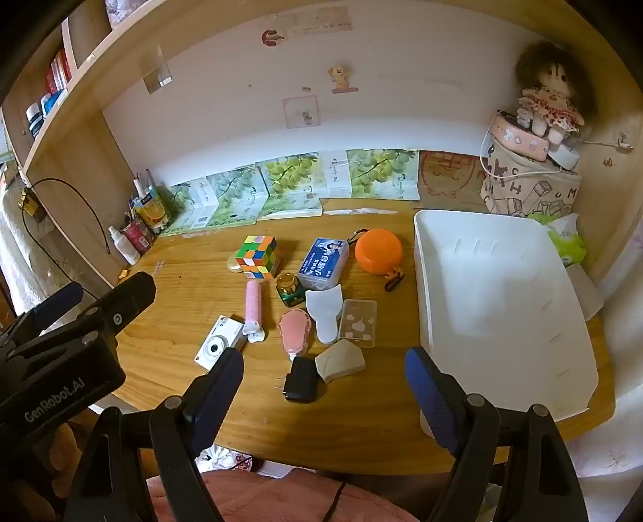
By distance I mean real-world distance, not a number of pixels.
distance from the spot at column 224, row 276 to the spot at column 443, row 109 = 549 mm
viewer distance to the spot at column 504, row 134 = 298 mm
estimated 3D distance, the spot at column 412, row 241 to the spot at column 504, row 134 = 282 mm
range to the spot at column 330, row 90 = 376 mm
the spot at column 229, row 336 z-depth = 354 mm
the spot at column 412, row 241 depth value = 433 mm
camera range to the spot at column 433, row 192 = 511 mm
